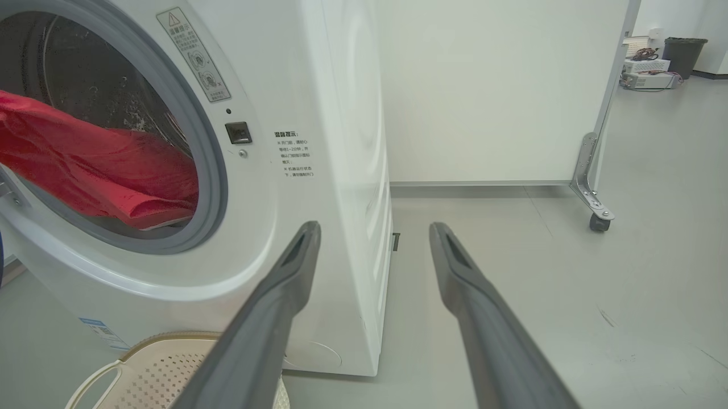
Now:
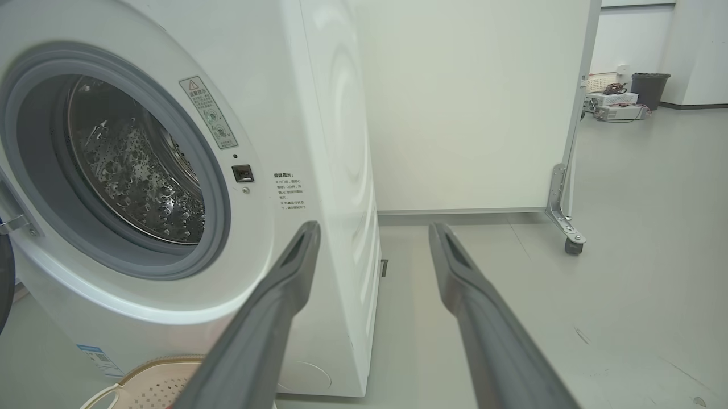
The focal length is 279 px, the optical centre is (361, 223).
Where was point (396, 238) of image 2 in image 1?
[409, 211]
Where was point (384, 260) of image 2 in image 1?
[396, 234]
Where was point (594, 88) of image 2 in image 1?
[626, 53]
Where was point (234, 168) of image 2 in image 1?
[228, 126]
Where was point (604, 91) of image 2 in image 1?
[633, 56]
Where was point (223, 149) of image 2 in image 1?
[214, 103]
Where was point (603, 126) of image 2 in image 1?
[630, 95]
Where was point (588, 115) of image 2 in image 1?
[615, 81]
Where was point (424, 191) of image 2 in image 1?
[440, 161]
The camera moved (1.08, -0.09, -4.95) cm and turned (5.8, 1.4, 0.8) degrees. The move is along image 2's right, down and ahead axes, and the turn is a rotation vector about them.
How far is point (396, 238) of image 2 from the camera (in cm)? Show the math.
In image 1: (409, 211)
Lens distortion: small
Corrected for the turn = (409, 211) rotated by (-5.8, -1.4, -0.8) degrees = (402, 239)
Shift in x = 402 - 396 = 6 px, too small to triangulate
Depth ≈ 102.9 cm
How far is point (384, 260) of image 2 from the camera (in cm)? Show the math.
In image 1: (396, 234)
Lens distortion: small
Corrected for the turn = (396, 234) rotated by (-5.8, -1.4, -0.8) degrees = (390, 262)
Shift in x = 390 - 384 = 6 px, too small to triangulate
Depth ≈ 92.6 cm
